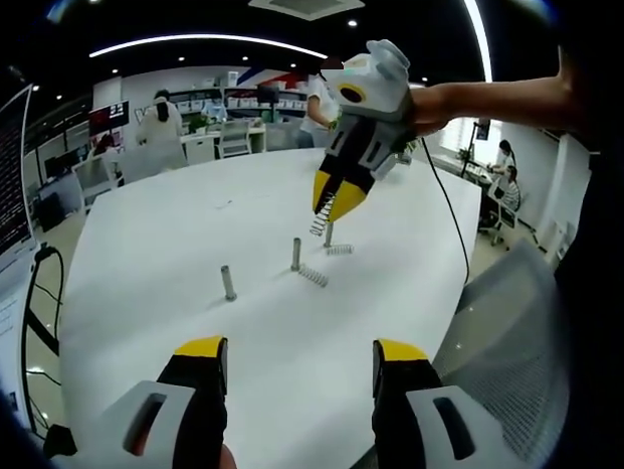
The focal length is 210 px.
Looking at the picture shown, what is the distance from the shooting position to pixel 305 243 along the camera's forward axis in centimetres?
42.2

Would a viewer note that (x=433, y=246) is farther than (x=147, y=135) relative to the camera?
No

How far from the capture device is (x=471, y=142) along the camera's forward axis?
1.930m

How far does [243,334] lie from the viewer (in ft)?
0.771

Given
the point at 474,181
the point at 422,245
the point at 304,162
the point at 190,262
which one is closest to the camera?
the point at 190,262

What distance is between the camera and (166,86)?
3371 millimetres

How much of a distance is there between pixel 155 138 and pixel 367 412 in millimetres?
2699

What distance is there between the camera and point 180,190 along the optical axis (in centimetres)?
63.1

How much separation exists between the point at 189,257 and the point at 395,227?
477 mm

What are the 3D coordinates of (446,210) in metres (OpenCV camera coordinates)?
(0.513, -0.095, 0.691)

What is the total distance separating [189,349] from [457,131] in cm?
593.2

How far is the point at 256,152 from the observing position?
3.056 metres

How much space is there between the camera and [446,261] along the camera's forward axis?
41.0 cm

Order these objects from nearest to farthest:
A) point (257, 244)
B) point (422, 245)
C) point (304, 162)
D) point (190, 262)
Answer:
1. point (190, 262)
2. point (257, 244)
3. point (422, 245)
4. point (304, 162)

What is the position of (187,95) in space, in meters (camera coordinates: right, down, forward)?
(-3.087, -3.586, 3.840)

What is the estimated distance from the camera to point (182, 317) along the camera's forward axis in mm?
237

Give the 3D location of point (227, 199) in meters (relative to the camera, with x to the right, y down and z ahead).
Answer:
(-0.244, -0.103, 0.579)

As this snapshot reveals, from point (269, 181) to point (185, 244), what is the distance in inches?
16.64

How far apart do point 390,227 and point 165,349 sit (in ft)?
1.725

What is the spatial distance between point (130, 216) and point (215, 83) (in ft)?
19.208

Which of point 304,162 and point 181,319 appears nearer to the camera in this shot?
point 181,319

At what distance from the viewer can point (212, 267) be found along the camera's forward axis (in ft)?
1.092

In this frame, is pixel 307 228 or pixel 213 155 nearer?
pixel 307 228
